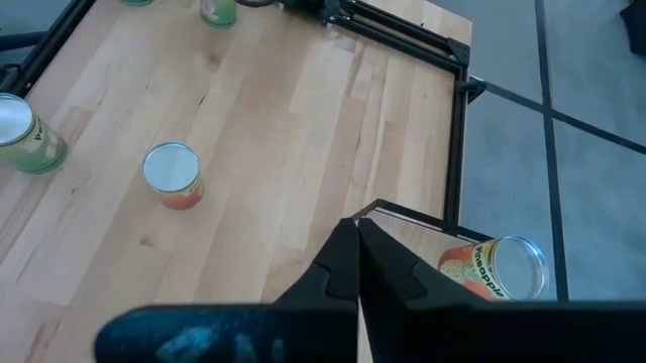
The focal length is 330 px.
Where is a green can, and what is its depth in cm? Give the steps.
Position in the image: (220, 20)
Endpoints: (201, 14), (235, 14)
Size in pixels = 235 - 201 = 34 px
True size ≈ 6.3 cm
Distance = focal length · true size / size in pixels = 330 · 6.3 / 34 = 61.1 cm
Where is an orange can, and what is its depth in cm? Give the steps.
Position in the image: (172, 162)
Endpoints: (148, 182), (199, 170)
Size in pixels = √((199 - 148)² + (182 - 170)²) = 52 px
True size ≈ 6.3 cm
Distance = focal length · true size / size in pixels = 330 · 6.3 / 52 = 40.0 cm
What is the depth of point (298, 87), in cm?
62.7
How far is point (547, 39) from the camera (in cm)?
232.4
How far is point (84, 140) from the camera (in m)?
0.490
